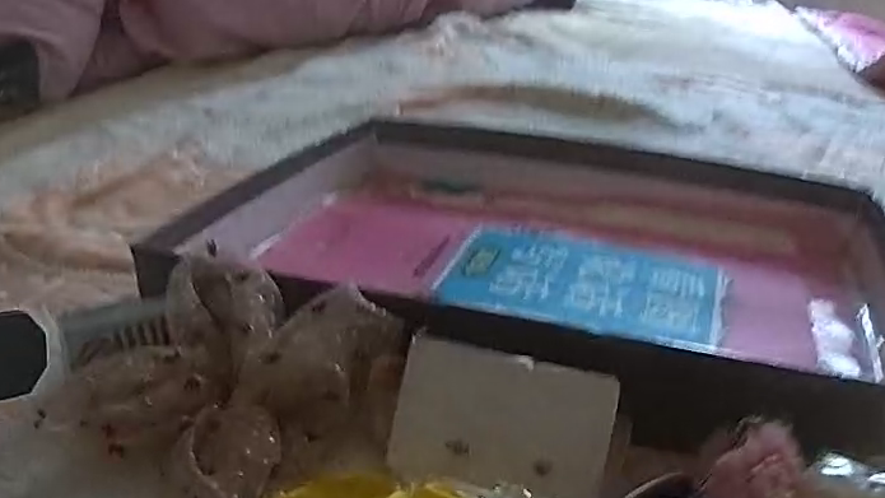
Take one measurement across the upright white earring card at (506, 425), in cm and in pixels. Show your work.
True span ≈ 6.4 cm
Opposite edges: (398, 401), (609, 449)
Span in pixels = √((609 − 398)² + (449 − 401)²) = 216 px
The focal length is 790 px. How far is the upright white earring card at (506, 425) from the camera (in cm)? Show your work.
Distance from the camera = focal length × true span ÷ span in pixels = 790 × 6.4 ÷ 216 = 23.4 cm
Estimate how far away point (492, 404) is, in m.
0.228
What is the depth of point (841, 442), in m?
0.226
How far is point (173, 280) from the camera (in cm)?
25.0
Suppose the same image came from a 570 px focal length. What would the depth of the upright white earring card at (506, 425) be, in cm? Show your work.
Distance from the camera = focal length × true span ÷ span in pixels = 570 × 6.4 ÷ 216 = 16.9 cm
